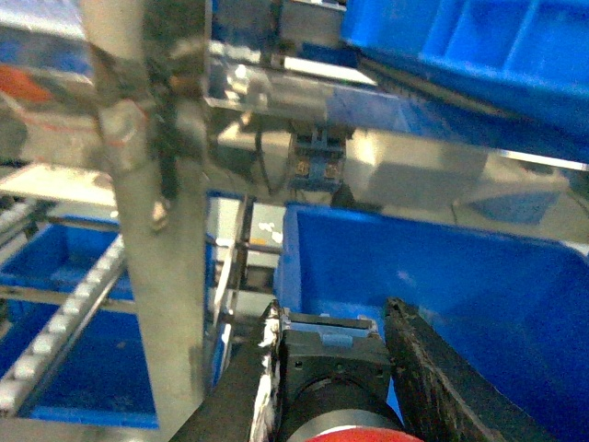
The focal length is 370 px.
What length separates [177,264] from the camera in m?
0.173

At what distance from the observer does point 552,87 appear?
110mm

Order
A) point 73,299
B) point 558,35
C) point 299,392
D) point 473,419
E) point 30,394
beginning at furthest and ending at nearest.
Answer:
point 73,299, point 30,394, point 558,35, point 299,392, point 473,419

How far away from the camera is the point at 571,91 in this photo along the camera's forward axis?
11.0cm

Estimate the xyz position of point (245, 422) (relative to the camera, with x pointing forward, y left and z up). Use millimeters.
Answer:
(62, 10, -32)

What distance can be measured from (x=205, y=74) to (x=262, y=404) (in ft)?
0.332

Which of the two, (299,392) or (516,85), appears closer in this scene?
(299,392)

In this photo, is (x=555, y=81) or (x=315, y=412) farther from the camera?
(x=555, y=81)

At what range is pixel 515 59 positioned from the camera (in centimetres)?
11.3

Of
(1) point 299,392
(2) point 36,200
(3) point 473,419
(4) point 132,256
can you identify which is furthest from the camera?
(2) point 36,200

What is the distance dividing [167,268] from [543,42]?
0.547 feet

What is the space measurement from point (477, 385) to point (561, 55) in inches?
3.98

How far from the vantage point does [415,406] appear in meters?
0.080

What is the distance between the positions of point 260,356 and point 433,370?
34 mm

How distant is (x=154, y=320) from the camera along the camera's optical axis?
20.1 centimetres

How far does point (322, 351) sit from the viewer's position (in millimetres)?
85

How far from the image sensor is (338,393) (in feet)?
0.260

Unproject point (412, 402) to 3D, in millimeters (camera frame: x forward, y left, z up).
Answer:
(81, -24, -38)

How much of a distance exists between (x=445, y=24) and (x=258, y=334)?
0.445ft

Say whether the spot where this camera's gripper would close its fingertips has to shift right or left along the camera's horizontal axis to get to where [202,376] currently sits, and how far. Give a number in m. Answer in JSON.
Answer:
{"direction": "left", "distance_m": 0.075}

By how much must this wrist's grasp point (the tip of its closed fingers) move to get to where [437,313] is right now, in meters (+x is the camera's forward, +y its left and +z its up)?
(0.556, -0.228, -0.128)

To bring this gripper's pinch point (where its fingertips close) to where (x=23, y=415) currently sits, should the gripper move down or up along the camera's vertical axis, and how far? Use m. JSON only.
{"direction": "down", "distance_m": 0.193}

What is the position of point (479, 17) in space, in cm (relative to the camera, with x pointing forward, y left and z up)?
(12.5, -5.9, 7.1)

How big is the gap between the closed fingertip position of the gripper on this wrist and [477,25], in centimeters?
10.8

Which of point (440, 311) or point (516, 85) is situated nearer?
point (516, 85)

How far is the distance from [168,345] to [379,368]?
165 mm

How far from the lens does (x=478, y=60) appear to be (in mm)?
129
